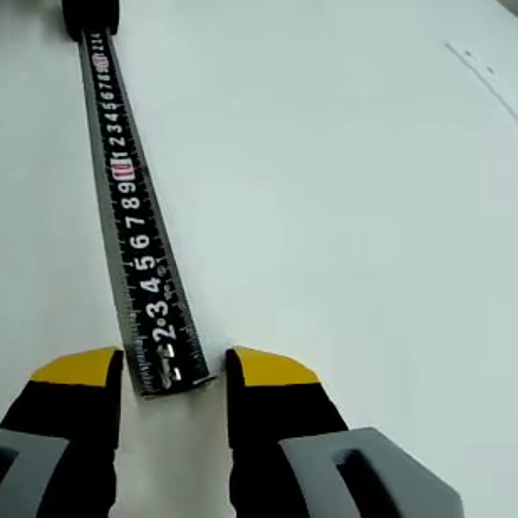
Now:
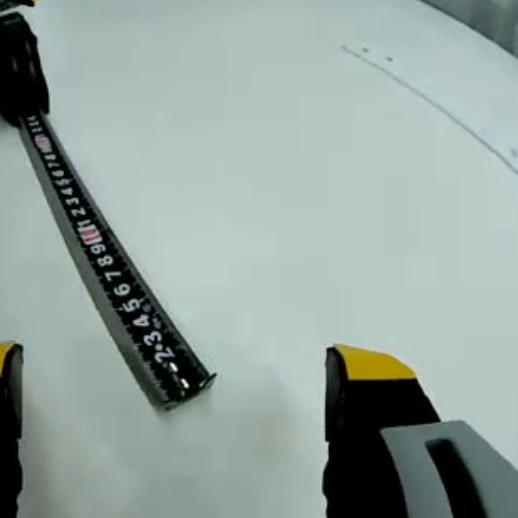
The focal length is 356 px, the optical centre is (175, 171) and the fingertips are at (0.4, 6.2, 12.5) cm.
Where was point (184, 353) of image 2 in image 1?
[187, 337]
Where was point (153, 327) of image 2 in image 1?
[161, 296]
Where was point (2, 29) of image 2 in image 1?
out of view
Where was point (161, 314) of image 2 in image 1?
[176, 283]
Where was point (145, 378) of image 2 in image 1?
[133, 355]
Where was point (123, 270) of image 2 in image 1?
[147, 219]
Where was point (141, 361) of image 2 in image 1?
[135, 333]
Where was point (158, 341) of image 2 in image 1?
[162, 314]
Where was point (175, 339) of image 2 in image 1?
[182, 318]
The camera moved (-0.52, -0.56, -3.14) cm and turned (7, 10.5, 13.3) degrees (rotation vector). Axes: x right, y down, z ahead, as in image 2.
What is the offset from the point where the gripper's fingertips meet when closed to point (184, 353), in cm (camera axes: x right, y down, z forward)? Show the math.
Match in image 1: (187, 337)
Lens distortion: too large to triangulate
Estimated depth ≈ 14.3 cm
Right of the camera ≈ 0.4 cm
Down from the camera ≈ 8.0 cm
From the fingertips = (right, down, depth) − fingertips = (0.4, 8.0, 14.3) − (0.4, 6.2, 12.5) = (0.0, 1.8, 1.8) cm
Is that point where the fingertips would close? no
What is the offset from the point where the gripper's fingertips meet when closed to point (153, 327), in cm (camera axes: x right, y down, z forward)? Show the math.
Match in image 1: (161, 296)
Lens distortion: too large to triangulate
Estimated depth ≈ 15.4 cm
Right of the camera ≈ -1.0 cm
Down from the camera ≈ 7.3 cm
From the fingertips = (right, down, depth) − fingertips = (-1.0, 7.3, 15.4) − (0.4, 6.2, 12.5) = (-1.4, 1.1, 2.9) cm
Is that point where the fingertips would close? no
